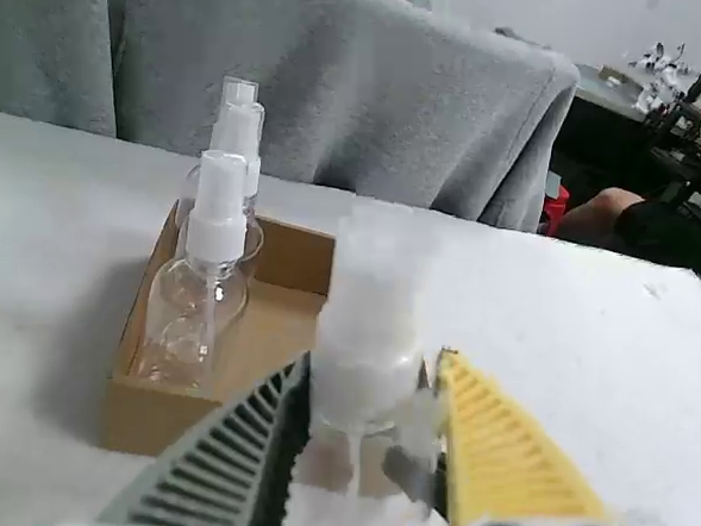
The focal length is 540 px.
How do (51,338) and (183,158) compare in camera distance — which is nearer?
(51,338)

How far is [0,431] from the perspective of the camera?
25.0 cm

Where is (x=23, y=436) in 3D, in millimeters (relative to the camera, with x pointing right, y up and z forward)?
(-151, -80, 252)

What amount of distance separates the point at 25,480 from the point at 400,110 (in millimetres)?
430

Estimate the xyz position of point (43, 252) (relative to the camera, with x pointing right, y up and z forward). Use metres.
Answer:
(-0.195, 0.006, 0.346)

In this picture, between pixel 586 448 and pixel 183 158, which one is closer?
pixel 586 448

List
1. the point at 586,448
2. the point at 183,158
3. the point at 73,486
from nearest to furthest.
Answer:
1. the point at 73,486
2. the point at 586,448
3. the point at 183,158

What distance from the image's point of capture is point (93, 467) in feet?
0.823

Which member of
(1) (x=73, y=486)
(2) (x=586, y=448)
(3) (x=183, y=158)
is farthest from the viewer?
(3) (x=183, y=158)

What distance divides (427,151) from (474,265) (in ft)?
0.474

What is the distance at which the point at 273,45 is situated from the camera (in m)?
0.465

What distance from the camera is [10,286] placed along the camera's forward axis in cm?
31.7

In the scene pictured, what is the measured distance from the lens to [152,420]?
0.251 meters

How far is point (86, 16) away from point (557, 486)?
1.584ft

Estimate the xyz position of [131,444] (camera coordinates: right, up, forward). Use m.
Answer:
(-0.104, -0.086, 0.259)

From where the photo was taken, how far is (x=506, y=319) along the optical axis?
446 mm

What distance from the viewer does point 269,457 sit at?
0.094 metres

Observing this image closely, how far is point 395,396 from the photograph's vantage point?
11.2 centimetres

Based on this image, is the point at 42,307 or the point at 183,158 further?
the point at 183,158

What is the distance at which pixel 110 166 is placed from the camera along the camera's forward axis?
445mm

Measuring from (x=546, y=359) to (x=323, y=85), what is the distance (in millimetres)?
311

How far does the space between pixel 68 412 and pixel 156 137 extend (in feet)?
1.005

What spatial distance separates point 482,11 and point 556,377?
223.6 centimetres
